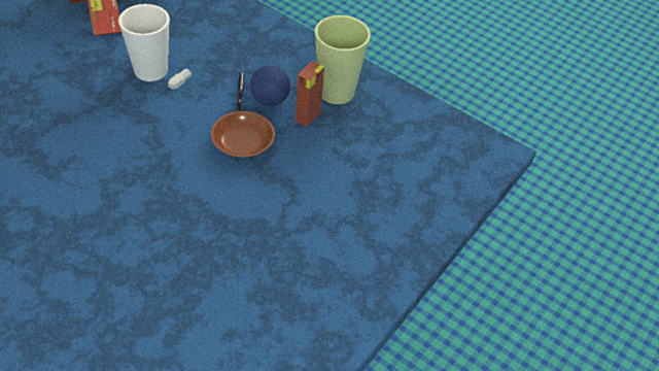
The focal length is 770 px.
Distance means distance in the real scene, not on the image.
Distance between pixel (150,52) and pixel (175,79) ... 5.5 centimeters
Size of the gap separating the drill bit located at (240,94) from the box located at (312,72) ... 7.5 centimeters
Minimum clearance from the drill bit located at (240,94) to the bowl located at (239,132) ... 1.3 centimeters
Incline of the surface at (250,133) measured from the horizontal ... 2°
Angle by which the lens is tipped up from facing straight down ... 41°
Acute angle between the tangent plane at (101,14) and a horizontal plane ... 43°
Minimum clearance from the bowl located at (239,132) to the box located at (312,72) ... 4.0 centimeters
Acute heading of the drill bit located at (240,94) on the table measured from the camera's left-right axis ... 89°
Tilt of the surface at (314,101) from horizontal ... 90°
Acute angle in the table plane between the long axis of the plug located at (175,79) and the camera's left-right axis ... 55°
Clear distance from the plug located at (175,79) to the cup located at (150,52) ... 1.7 centimeters
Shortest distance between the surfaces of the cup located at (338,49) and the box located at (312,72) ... 1.6 centimeters
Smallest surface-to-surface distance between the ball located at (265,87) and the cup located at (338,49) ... 4.1 centimeters
